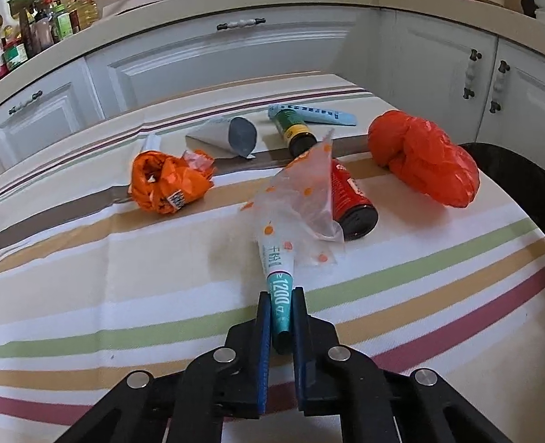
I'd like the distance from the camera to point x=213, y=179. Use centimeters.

20.5

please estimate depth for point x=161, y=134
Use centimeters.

28.5

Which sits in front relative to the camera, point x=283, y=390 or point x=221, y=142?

point x=283, y=390

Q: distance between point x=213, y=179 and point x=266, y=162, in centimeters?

4.3

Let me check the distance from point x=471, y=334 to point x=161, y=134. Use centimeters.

32.3

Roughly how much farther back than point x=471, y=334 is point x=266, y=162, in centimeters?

11.5

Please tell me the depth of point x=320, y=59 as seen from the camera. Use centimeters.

68.6

